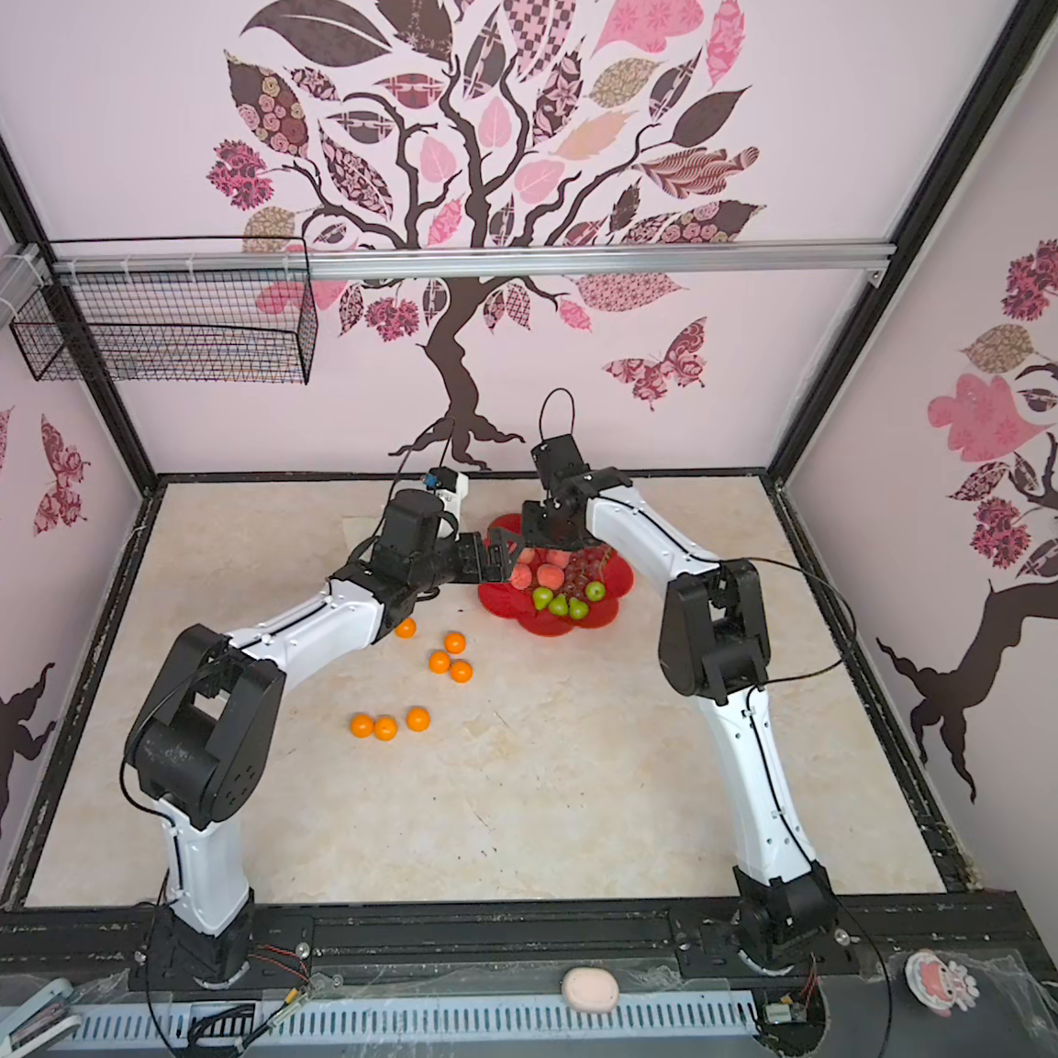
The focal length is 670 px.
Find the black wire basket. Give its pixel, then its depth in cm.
(71, 328), 98.3 cm
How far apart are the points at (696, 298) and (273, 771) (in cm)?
93.2
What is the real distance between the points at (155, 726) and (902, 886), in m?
0.872
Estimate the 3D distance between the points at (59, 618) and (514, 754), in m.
0.684
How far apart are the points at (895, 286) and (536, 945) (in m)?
1.012
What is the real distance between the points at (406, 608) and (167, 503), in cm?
67.3
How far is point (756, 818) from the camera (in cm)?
66.2
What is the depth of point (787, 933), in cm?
65.5
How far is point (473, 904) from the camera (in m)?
0.784
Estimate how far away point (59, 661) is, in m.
0.980
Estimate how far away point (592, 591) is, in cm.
103.4
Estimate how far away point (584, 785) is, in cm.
88.0
